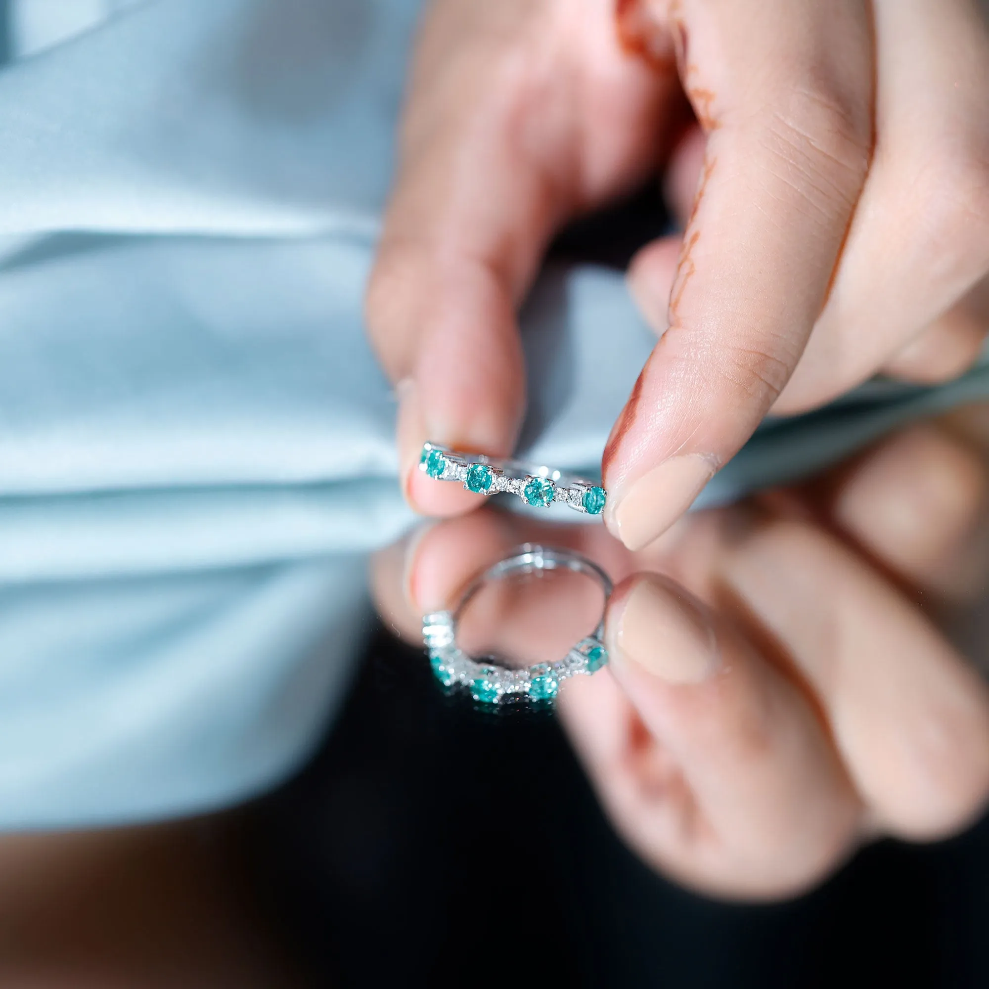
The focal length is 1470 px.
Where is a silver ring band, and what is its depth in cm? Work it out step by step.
Pixel: (512, 478)
Endpoints: (419, 457), (605, 500)
Size in the image = sqrt((605 - 419)^2 + (500 - 457)^2) = 191 px
Physical size ≈ 1.9 cm
Distance = focal length * physical size / size in the image = 1470 * 1.9 / 191 = 14.6 cm
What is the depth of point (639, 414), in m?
0.135
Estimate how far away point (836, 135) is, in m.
0.137
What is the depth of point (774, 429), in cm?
17.0
